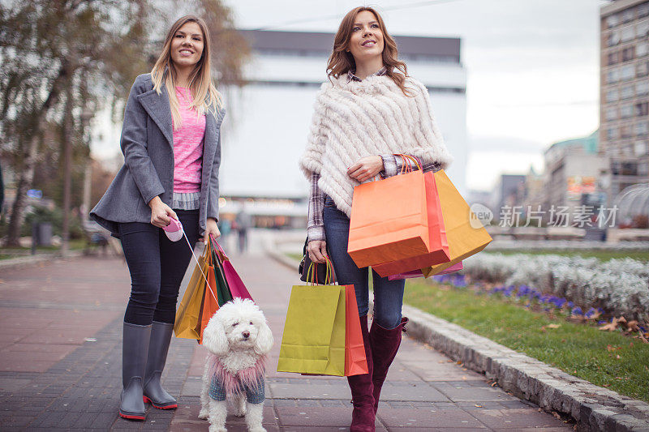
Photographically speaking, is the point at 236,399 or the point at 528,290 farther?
the point at 528,290

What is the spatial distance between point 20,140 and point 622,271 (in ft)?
43.7

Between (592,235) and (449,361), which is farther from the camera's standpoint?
(592,235)

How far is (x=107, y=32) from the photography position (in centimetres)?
1337

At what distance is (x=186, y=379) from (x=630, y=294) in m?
3.96

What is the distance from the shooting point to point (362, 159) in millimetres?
2471

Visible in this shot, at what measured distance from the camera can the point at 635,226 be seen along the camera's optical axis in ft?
29.3

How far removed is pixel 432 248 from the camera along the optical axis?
2205 millimetres

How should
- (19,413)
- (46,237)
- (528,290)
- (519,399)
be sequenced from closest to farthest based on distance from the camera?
(19,413)
(519,399)
(528,290)
(46,237)

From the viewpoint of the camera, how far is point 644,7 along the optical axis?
5684 millimetres

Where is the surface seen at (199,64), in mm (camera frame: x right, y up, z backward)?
(-705, 854, -3080)

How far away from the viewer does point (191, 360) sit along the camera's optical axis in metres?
4.21

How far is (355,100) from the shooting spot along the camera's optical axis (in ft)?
8.64

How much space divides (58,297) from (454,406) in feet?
19.3

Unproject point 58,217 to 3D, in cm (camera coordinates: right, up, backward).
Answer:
(-1055, -6, -2167)

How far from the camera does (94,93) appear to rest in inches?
551

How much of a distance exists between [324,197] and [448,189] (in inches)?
23.2

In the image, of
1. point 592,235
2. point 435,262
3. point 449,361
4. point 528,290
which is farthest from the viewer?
point 592,235

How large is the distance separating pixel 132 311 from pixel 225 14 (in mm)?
13794

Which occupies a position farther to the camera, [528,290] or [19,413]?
[528,290]

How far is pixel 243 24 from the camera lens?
1596 cm

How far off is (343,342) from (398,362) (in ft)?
7.41

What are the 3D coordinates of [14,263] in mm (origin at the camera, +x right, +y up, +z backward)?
(-6312, -957, -11133)
